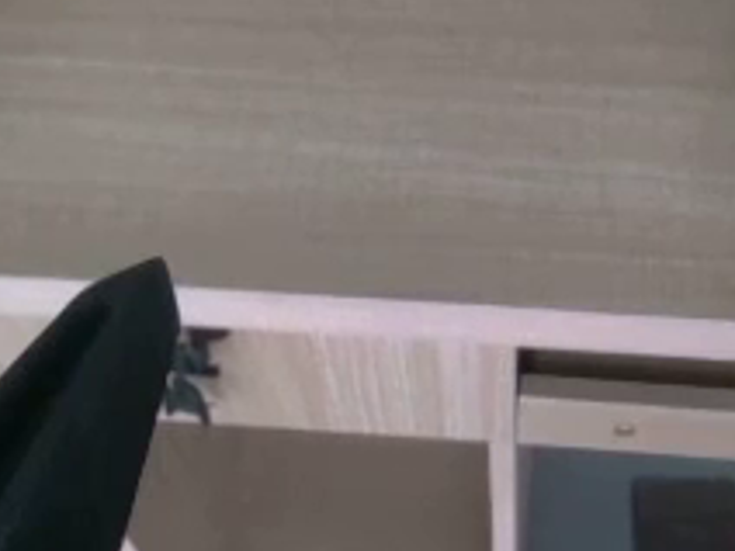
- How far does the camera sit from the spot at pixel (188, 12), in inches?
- roughly 23.4 inches
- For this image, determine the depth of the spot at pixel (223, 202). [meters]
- roughly 0.516 meters
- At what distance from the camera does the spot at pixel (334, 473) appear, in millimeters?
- roughly 1084 millimeters
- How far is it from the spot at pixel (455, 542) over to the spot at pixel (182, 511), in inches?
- roughly 10.1 inches
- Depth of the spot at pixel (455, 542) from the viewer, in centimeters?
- roughly 103.4 centimeters
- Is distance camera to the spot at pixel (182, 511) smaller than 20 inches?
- no
